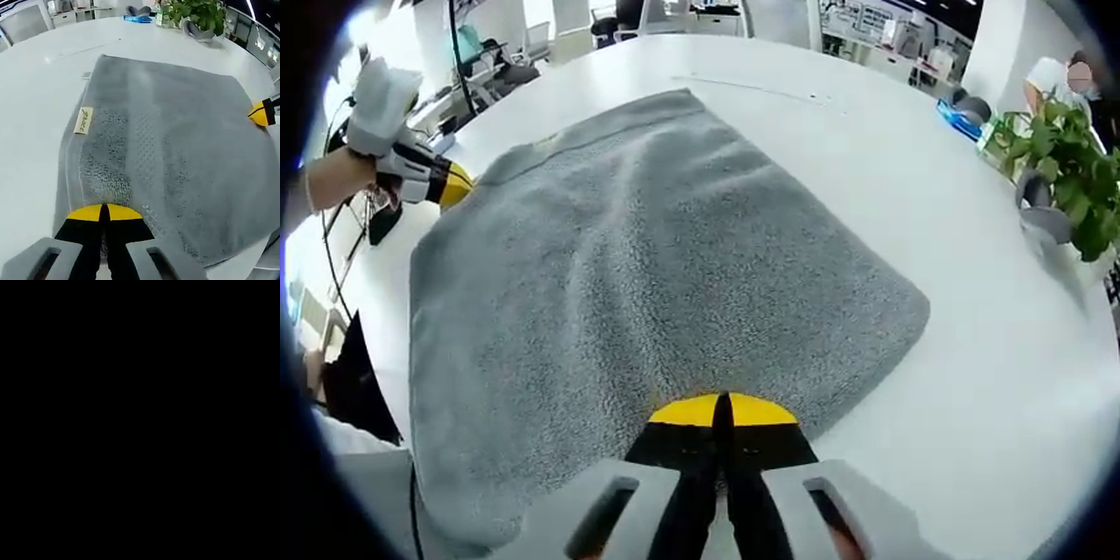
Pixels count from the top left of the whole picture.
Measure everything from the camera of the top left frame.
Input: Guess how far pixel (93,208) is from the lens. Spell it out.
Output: nine centimetres
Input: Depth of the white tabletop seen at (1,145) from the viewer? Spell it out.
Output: thirteen centimetres
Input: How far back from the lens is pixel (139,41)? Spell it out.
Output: thirty-nine centimetres
